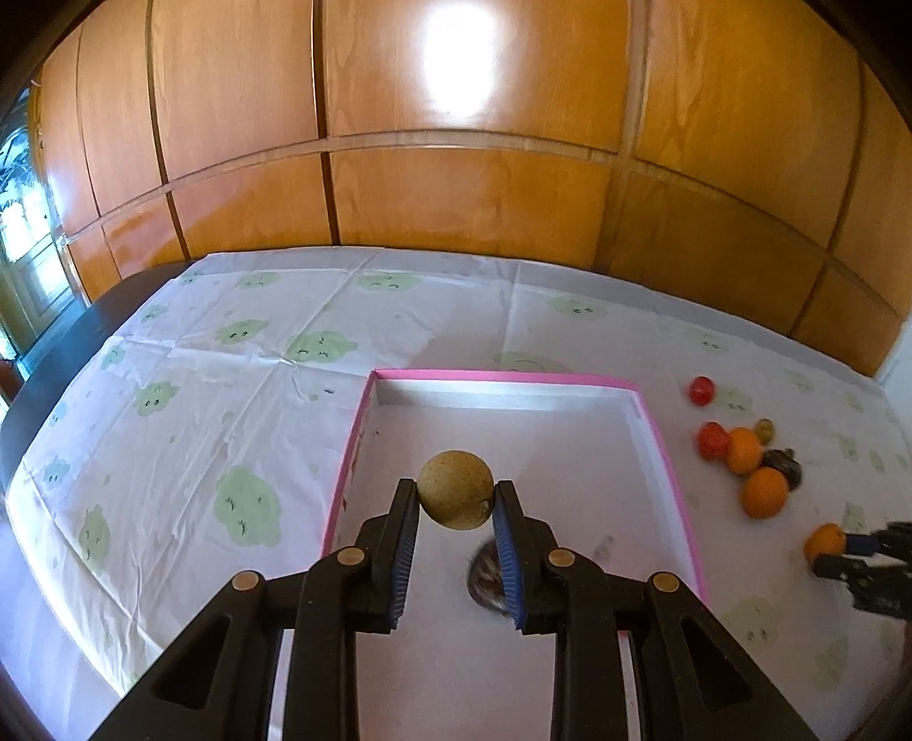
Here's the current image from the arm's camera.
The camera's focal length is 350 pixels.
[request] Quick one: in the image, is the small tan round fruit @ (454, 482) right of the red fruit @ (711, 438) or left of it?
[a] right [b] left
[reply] [b] left
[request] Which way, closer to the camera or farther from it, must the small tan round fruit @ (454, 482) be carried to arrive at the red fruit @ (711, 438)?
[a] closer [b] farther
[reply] [b] farther
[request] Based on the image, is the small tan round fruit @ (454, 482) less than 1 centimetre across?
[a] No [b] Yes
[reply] [a] No
